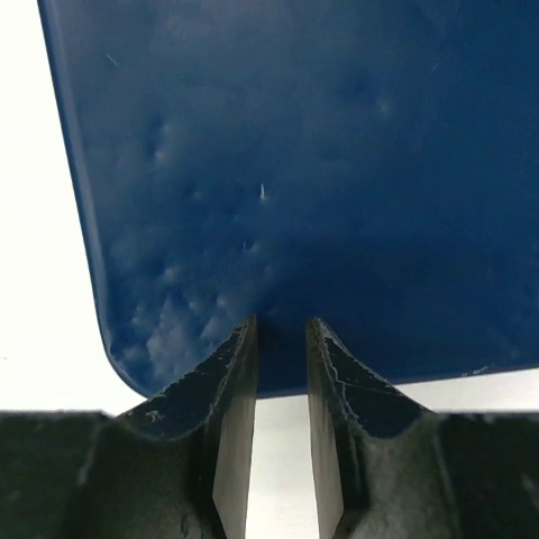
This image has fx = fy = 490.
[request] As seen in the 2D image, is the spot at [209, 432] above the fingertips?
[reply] no
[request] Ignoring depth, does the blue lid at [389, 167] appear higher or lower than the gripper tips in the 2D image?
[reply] higher
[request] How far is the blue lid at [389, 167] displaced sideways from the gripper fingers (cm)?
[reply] right: 3 cm
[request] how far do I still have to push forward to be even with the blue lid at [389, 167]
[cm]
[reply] approximately 3 cm
